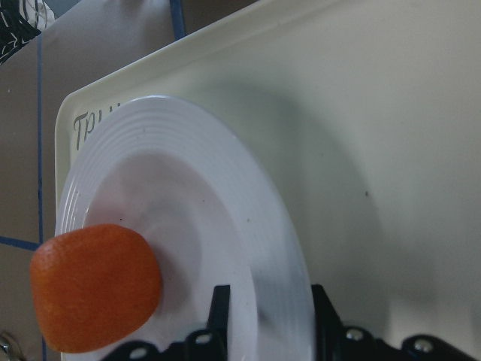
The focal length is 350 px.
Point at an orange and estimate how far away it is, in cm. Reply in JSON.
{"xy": [95, 278], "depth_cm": 17.8}
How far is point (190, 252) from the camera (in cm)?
19.1
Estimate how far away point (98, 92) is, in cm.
28.6
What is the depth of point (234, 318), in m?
0.170
